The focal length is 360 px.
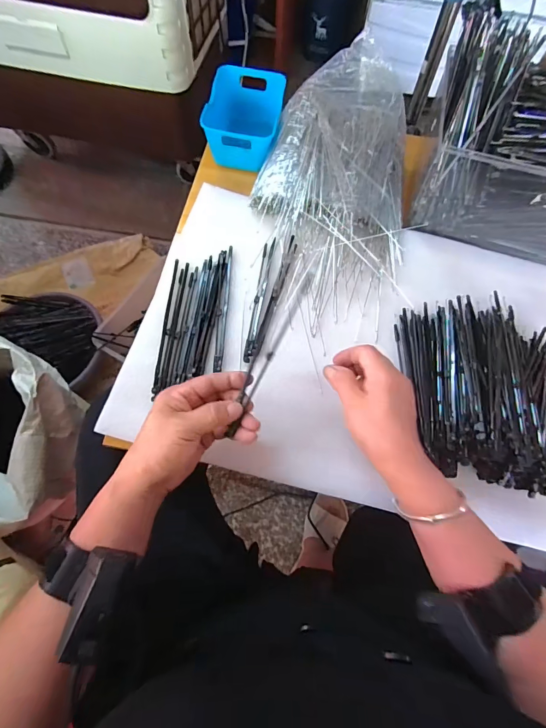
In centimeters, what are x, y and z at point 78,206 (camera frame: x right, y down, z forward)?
(-63.8, -51.5, 118.9)

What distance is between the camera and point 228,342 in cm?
43.4

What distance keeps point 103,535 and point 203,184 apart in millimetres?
463

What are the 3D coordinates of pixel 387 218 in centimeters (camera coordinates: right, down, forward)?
(15.5, -19.6, 49.0)

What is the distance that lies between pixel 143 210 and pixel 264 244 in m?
0.875

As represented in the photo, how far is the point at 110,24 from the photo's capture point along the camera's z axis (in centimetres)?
79.0

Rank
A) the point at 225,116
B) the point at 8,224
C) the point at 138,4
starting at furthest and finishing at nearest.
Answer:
the point at 8,224, the point at 138,4, the point at 225,116

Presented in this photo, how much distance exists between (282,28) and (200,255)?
1.338 metres

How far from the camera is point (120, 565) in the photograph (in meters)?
0.257

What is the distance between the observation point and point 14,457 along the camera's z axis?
44.4cm

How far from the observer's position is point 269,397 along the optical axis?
422 millimetres

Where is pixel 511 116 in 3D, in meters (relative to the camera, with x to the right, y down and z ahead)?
(0.279, -0.290, 0.426)

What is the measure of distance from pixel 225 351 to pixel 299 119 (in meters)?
0.347

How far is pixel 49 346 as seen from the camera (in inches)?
34.94

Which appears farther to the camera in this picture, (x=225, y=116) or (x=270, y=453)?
(x=225, y=116)

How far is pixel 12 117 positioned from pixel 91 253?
0.487 meters

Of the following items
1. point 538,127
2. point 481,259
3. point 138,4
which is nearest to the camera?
point 538,127

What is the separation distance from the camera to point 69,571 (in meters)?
0.282

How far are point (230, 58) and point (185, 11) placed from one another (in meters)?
0.407

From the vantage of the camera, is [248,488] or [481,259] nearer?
[481,259]

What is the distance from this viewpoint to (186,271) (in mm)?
468

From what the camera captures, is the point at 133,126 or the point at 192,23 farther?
the point at 133,126

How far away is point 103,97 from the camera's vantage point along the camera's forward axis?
110.3 centimetres
